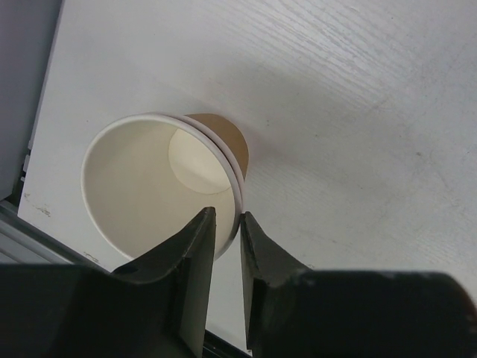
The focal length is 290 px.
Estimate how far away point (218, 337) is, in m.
0.325
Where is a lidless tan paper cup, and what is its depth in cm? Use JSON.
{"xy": [154, 168], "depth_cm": 20.8}
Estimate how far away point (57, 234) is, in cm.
31.9
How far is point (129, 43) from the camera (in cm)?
23.0
